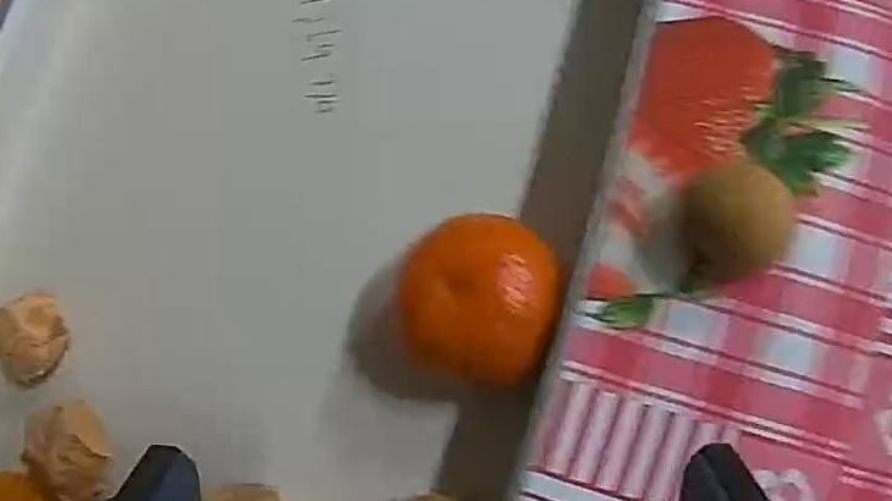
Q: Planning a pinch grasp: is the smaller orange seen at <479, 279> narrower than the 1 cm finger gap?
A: nope
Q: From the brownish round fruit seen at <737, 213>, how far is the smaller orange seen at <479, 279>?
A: approximately 6.1 cm
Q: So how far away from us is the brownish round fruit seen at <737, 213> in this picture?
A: approximately 16.2 cm
